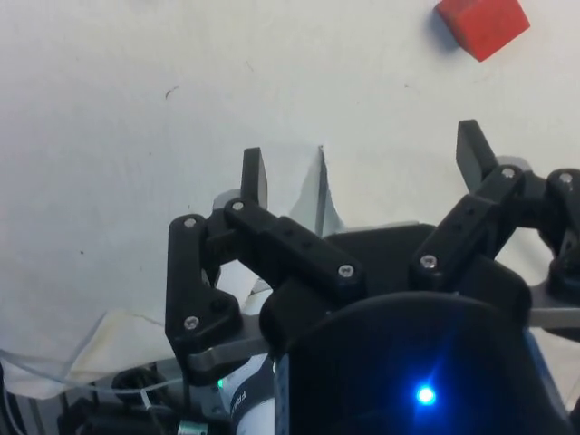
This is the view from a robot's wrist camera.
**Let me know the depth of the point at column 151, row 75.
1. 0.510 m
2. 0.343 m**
1

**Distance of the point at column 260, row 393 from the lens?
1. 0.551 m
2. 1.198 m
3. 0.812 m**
1

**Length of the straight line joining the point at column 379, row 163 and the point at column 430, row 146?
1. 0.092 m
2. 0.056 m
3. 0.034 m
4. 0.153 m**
2

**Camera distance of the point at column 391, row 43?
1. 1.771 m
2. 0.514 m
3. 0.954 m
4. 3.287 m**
2

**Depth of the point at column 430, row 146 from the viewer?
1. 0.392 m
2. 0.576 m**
2

